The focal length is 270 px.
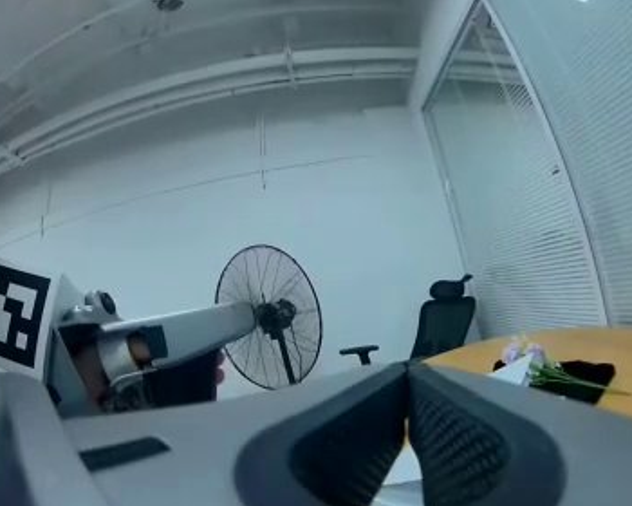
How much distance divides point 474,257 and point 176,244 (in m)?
2.293

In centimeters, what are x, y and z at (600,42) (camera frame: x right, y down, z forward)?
(81.6, -66.8, 37.5)

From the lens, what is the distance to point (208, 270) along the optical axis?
2216 mm

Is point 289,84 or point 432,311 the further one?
point 289,84

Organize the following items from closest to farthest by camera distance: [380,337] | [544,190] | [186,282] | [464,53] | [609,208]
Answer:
[609,208], [544,190], [464,53], [380,337], [186,282]

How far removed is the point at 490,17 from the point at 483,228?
1.212m

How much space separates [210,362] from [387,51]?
234.0 centimetres

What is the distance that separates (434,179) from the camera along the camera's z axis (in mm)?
2012

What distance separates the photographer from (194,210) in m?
2.295

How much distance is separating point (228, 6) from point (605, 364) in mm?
3240

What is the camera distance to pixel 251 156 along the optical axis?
2314 millimetres

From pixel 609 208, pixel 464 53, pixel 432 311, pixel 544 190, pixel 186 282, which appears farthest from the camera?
pixel 186 282

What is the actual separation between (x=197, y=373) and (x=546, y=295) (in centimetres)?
134.1

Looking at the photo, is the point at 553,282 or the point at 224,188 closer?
the point at 553,282

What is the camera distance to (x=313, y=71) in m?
1.932

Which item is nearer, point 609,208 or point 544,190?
point 609,208

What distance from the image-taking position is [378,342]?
6.354 ft

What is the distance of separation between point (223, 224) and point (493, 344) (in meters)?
2.051

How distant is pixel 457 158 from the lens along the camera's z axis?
1.585 meters

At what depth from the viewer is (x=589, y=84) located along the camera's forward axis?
1.559 feet

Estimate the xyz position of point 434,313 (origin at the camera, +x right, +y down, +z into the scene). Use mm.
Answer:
(738, 409, 1621)

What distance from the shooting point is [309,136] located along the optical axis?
2284 millimetres

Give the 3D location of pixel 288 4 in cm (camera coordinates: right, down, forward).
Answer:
(-40.9, -207.8, 188.5)
